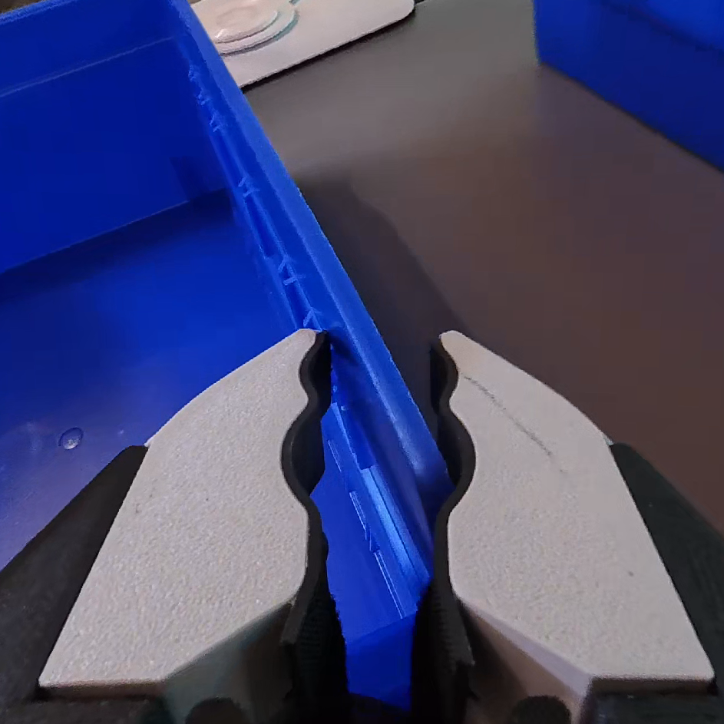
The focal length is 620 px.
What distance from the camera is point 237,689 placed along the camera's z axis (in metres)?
0.066

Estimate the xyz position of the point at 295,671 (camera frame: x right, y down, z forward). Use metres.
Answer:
(-0.007, 0.037, 0.072)

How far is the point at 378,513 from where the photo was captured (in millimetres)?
150

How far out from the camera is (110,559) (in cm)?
7.6

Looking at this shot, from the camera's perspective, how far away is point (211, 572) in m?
0.074

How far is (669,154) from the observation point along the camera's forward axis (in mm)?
290

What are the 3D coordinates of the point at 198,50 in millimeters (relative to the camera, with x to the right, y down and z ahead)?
(-56, -108, 222)

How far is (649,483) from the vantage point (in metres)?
0.084

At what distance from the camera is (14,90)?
0.924 feet

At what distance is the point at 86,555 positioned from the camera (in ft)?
0.253

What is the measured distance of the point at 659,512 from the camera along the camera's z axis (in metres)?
0.080

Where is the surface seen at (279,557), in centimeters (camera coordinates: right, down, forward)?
(-1.0, 2.4, 7.5)
